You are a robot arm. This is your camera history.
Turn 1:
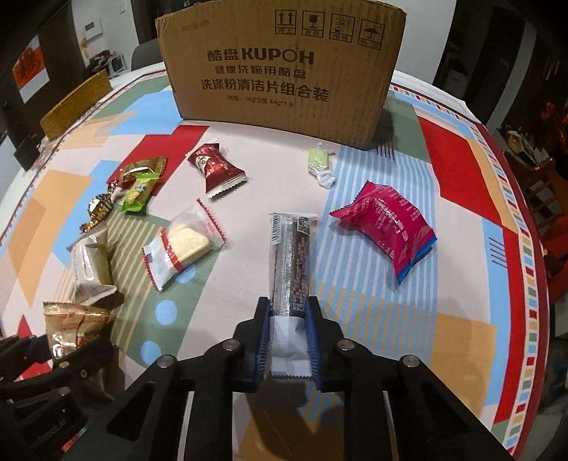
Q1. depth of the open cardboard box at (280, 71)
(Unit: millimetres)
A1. 145 mm

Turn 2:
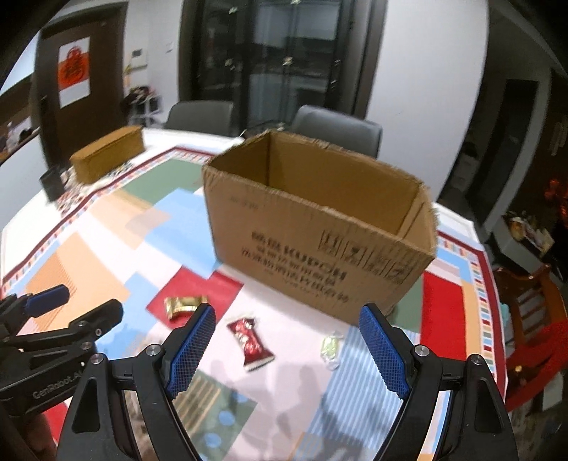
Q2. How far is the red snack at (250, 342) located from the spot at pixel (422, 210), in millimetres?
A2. 243 mm

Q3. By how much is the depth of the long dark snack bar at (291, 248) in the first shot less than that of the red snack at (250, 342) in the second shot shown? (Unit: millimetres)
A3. 82 mm

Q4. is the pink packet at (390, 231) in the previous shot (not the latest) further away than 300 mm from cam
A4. no

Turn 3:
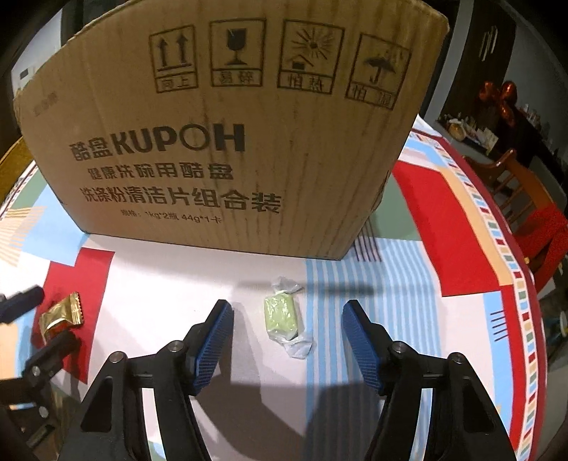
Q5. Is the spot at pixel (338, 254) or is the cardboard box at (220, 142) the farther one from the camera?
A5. the spot at pixel (338, 254)

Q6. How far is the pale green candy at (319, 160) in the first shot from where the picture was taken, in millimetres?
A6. 175 mm

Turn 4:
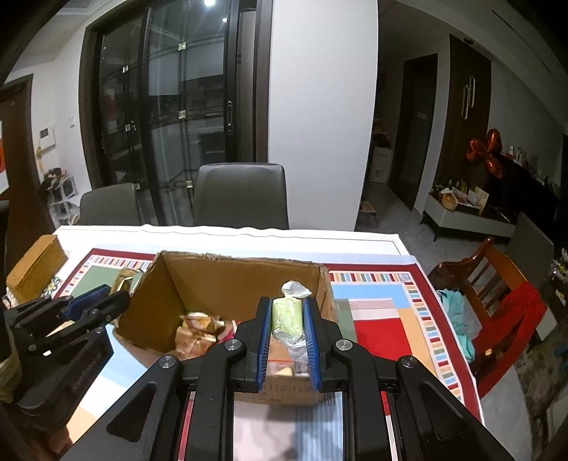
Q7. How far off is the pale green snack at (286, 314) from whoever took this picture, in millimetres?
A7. 110 mm

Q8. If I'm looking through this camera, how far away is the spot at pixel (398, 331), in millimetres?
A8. 349 mm

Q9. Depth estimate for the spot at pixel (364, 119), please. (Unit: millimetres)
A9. 1050 mm

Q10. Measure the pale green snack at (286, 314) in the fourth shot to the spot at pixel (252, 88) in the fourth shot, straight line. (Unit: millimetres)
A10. 1350 mm

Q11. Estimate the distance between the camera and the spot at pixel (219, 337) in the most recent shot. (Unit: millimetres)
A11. 326 mm

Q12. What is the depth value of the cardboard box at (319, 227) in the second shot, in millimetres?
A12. 176 mm

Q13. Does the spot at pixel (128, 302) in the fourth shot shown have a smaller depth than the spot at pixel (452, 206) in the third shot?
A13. yes

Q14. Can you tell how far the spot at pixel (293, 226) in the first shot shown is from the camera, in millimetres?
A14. 136 mm

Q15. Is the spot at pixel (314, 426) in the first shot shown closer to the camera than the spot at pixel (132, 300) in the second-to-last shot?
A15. yes

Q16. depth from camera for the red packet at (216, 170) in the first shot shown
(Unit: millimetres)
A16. 159 mm

